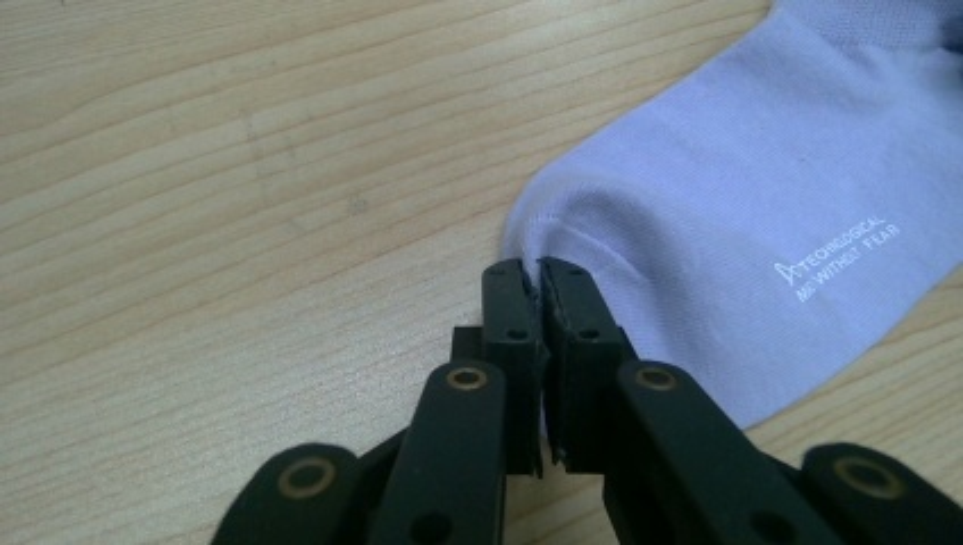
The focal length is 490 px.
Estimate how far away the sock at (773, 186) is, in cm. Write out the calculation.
Real size ≈ 7.8 cm
Opposite edges: (693, 73), (879, 337)
Size in pixels = √((879 − 693)² + (337 − 73)²) = 323 px
Distance = focal length × real size / size in pixels = 490 × 7.8 / 323 = 11.8 cm
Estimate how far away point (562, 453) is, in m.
0.08
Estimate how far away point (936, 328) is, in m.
0.12
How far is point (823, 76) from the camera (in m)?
0.13
